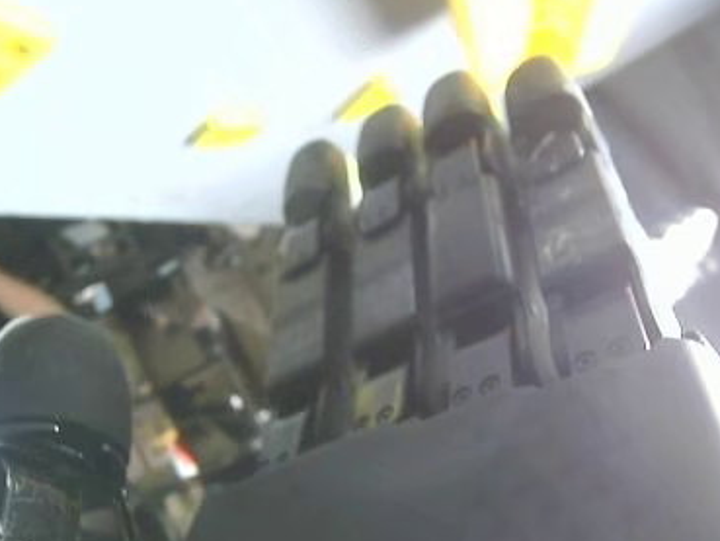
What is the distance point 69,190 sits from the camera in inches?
14.72

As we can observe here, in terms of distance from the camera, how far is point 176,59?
0.320 meters

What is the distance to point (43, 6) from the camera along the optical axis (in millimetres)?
247

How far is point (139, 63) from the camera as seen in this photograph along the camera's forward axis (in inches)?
12.08

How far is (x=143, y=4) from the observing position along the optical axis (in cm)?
27.4

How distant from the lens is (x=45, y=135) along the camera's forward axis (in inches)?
12.49

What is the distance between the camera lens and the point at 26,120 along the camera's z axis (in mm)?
300

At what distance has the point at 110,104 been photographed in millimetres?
325
